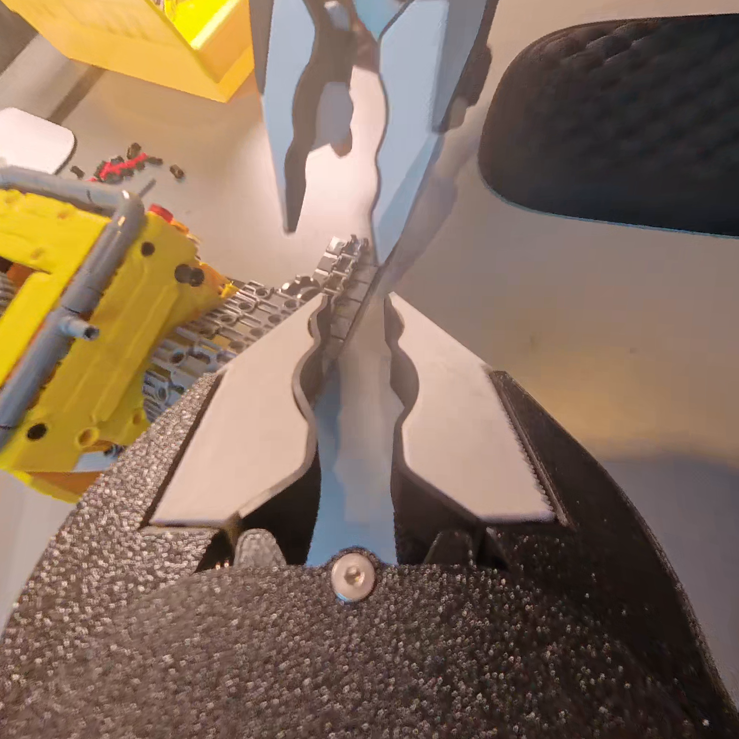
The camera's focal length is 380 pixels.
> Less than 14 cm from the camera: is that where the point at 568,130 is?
No
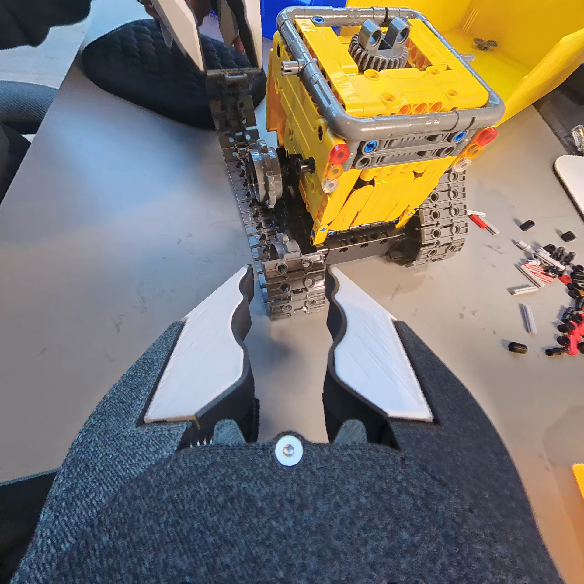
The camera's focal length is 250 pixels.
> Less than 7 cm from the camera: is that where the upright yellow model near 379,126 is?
No
